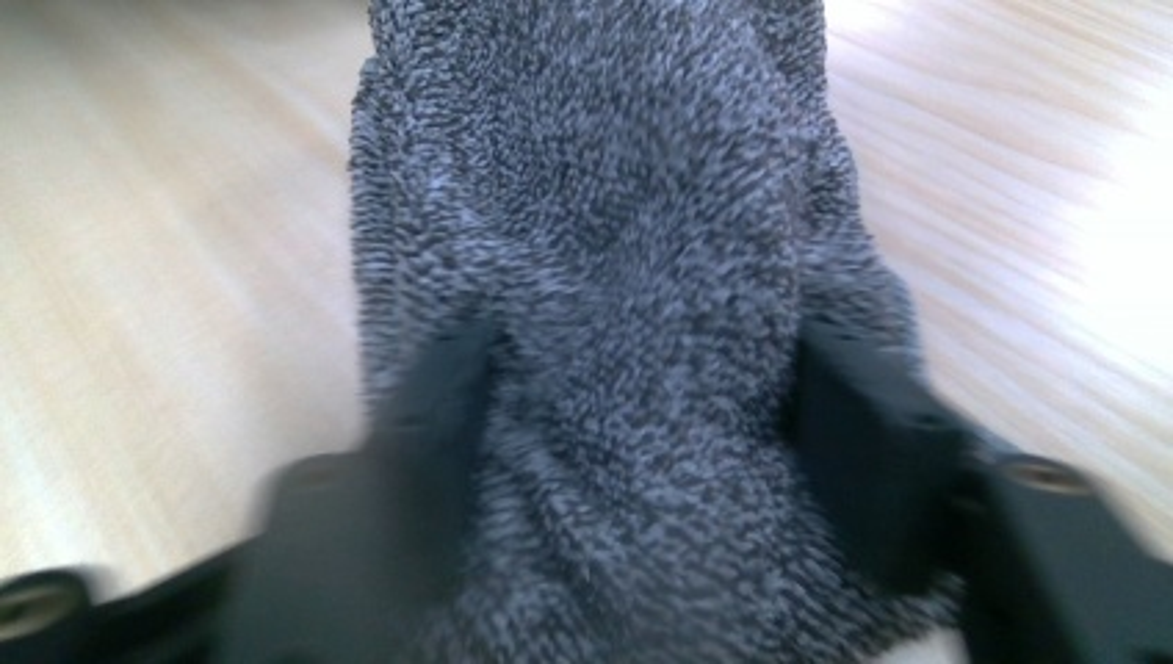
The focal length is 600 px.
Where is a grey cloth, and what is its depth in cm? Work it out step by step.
Pixel: (604, 172)
Edge pixels: (362, 353), (908, 304)
Size in pixels = √((908 - 362)² + (353 - 304)²) = 548 px
Physical size ≈ 9.6 cm
Depth = focal length · physical size / size in pixels = 600 · 9.6 / 548 = 10.5 cm
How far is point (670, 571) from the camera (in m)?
0.079
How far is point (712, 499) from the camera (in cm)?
8.3
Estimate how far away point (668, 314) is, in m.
0.090
